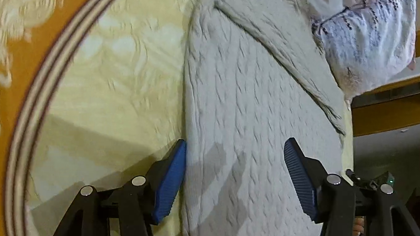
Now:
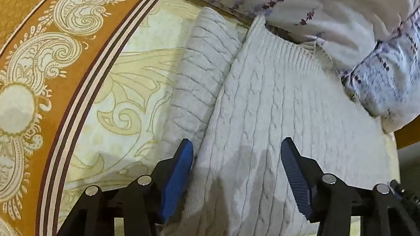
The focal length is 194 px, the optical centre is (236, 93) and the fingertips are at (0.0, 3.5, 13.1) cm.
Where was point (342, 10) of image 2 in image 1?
out of view
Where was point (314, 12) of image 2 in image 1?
out of view
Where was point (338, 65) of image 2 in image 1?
[311, 11]
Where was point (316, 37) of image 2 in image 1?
out of view
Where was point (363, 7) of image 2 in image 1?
out of view
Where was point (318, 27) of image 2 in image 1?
out of view
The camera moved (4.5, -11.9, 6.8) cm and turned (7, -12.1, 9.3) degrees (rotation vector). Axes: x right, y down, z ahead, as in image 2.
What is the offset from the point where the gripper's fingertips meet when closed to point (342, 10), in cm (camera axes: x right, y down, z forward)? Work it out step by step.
In image 1: out of view, so can't triangulate
Depth ≈ 21.0 cm
Right of the camera ≈ 14.1 cm
Down from the camera ≈ -11.0 cm
From the fingertips = (right, down, depth) - fingertips = (14.1, -11.0, 21.0) - (0.0, 3.5, 13.1) = (14.1, -14.5, 7.9) cm
Between the fingers? no
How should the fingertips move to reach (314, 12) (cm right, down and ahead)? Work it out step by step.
In image 1: out of view, so can't triangulate
Depth ≈ 21.5 cm
Right of the camera ≈ 9.8 cm
Down from the camera ≈ -10.2 cm
From the fingertips = (right, down, depth) - fingertips = (9.8, -10.2, 21.5) - (0.0, 3.5, 13.1) = (9.8, -13.7, 8.4) cm
Between the fingers? no
